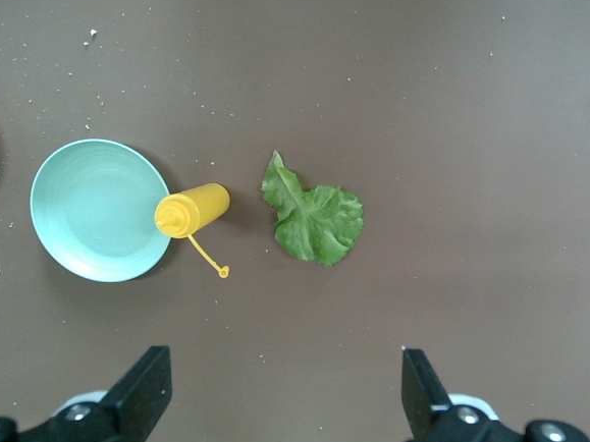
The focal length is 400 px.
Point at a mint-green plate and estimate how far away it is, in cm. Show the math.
Position in the image: (95, 209)
Endpoints: (96, 138), (102, 281)
Size in pixels = √((102 - 96)² + (281 - 138)²) = 143 px
True size ≈ 19.8 cm
Distance = focal length × true size / size in pixels = 400 × 19.8 / 143 = 55.4 cm
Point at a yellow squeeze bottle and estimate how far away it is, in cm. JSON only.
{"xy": [192, 211], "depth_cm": 41.1}
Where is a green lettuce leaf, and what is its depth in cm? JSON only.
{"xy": [316, 220], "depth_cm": 54.3}
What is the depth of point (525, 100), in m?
0.518
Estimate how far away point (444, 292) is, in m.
0.571
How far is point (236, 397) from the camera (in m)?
0.610
